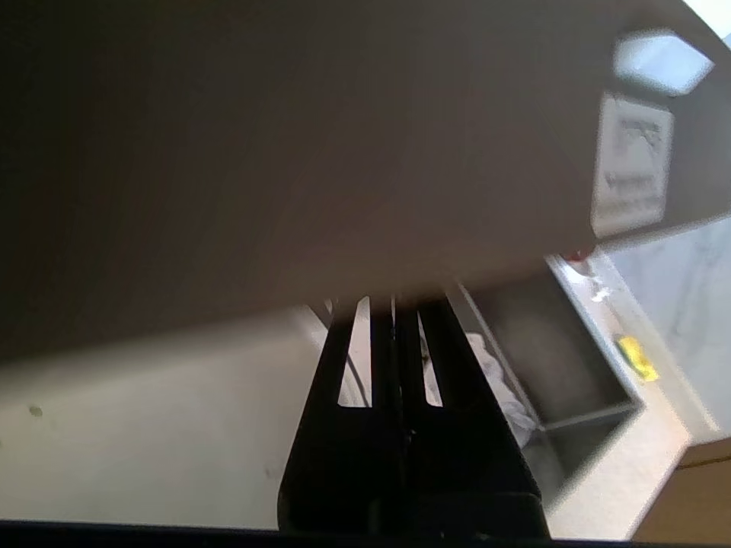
From the camera, how far is point (x=682, y=289)? Answer in a sentence.
As far as I can tell, point (x=682, y=289) is 90.7 cm from the camera.
How far does the camera sit from point (x=95, y=500)? Answer in a sentence.
The estimated depth of point (x=95, y=500) from the camera is 30.9 cm.
distance camera point (x=276, y=427)
Answer in a sentence.
In this image, the depth of point (x=276, y=427) is roughly 37.0 cm.
If I'm looking through this camera, how far away is point (x=69, y=404)? Answer in a sentence.
From the viewpoint of this photo, point (x=69, y=404) is 32.8 cm away.
